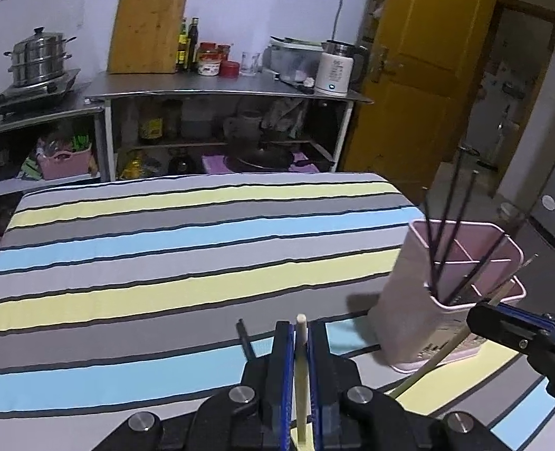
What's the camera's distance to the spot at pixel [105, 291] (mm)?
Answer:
342 millimeters
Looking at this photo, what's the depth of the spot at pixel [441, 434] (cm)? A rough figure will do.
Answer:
6 centimeters
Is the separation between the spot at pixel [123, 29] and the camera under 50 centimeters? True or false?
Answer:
False
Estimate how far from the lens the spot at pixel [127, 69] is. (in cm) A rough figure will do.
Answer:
123 centimeters
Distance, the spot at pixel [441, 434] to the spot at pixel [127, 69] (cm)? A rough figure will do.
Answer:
158 centimeters
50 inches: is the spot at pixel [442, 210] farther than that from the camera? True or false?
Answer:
True
